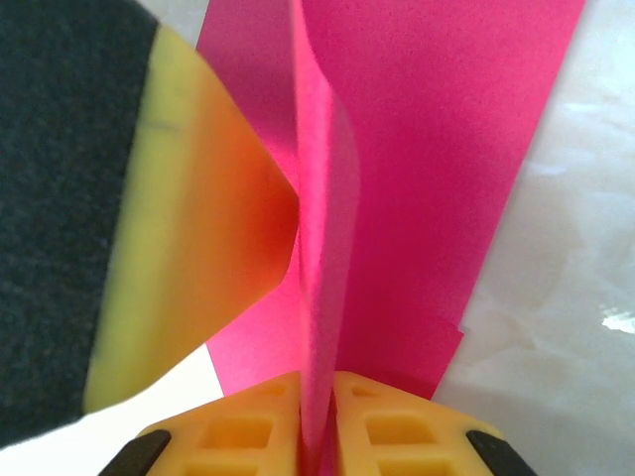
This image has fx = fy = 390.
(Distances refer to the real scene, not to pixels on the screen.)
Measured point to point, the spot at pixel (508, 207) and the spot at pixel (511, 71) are 2.8 centimetres apart.
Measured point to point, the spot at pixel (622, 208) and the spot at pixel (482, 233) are 2.4 centimetres apart.
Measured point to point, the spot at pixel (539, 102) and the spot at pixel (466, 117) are 1.4 centimetres apart.
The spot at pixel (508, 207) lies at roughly 8.0 centimetres from the camera.
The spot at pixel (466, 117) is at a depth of 8.3 centimetres.
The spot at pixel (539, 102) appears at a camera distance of 7.7 centimetres.
